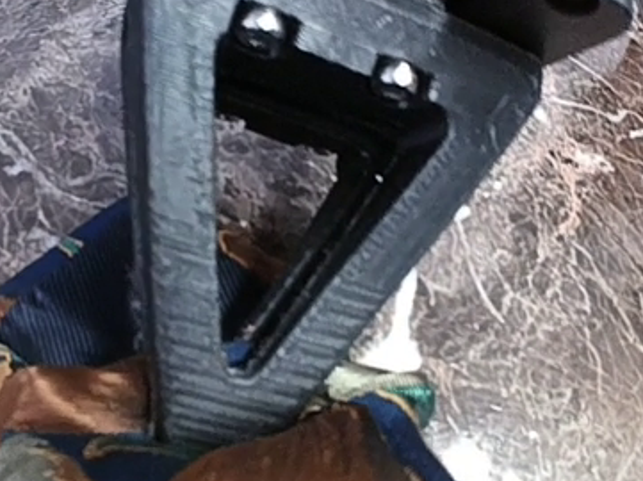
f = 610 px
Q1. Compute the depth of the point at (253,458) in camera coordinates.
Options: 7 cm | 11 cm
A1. 7 cm

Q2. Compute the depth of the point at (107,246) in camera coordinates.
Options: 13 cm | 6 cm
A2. 13 cm

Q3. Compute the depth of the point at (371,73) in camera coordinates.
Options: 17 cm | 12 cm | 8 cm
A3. 8 cm

